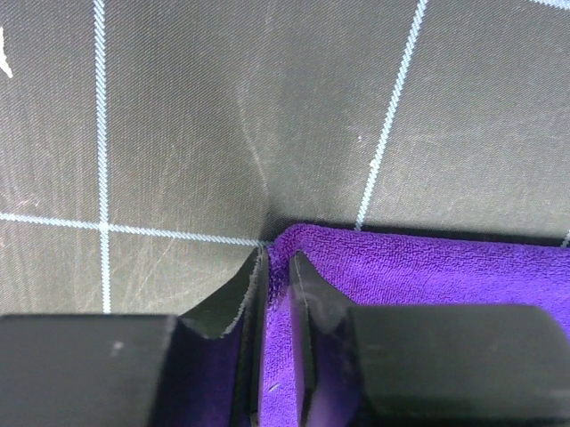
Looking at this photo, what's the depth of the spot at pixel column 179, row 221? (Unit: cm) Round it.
14
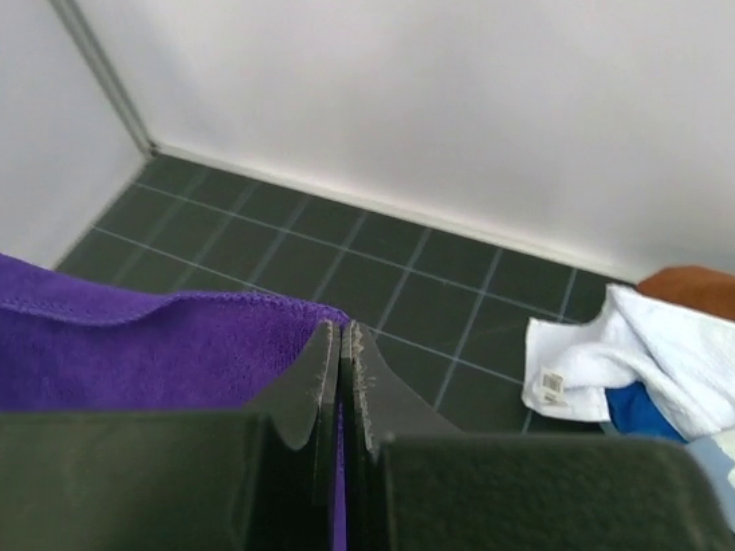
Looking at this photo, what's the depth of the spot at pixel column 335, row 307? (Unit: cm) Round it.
74
